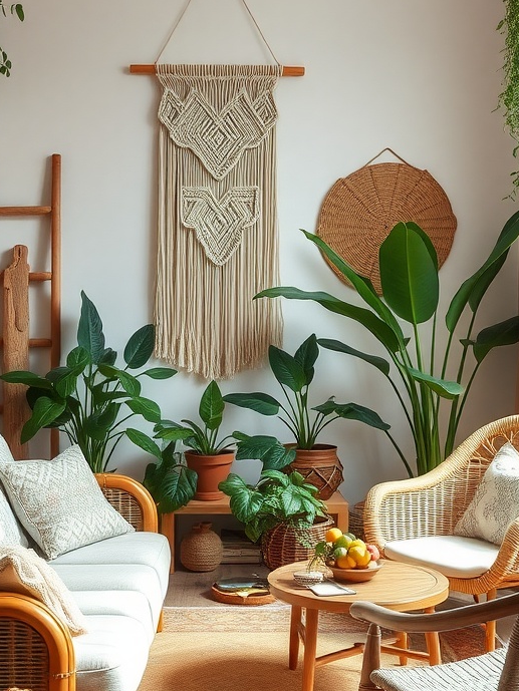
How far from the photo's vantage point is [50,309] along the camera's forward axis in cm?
472

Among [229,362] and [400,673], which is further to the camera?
[229,362]

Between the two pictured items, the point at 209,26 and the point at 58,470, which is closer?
the point at 58,470

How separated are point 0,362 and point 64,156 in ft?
3.46

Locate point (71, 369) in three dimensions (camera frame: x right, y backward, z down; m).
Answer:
(-0.84, -4.31, 0.11)

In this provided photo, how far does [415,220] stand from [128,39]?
1639 millimetres

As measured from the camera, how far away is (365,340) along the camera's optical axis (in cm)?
483

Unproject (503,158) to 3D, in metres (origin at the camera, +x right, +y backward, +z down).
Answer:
(1.19, -4.85, -0.91)

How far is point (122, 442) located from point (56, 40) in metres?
1.98

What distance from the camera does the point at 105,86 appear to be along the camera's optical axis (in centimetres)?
475

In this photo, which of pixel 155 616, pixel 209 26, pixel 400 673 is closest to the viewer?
pixel 400 673

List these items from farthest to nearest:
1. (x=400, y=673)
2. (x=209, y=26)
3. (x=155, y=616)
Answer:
(x=209, y=26)
(x=155, y=616)
(x=400, y=673)

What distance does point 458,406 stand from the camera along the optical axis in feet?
16.0

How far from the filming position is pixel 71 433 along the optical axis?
468cm

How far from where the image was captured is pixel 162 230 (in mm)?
4743

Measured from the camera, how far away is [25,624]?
2284mm

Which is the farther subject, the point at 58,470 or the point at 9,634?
the point at 58,470

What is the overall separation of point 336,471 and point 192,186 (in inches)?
61.0

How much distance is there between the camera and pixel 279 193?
15.8ft

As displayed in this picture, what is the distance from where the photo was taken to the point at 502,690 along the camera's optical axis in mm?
1940

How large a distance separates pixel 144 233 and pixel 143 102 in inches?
24.7

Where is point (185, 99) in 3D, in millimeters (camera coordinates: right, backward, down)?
(-361, -4746, -1185)

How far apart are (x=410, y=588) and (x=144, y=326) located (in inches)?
86.0
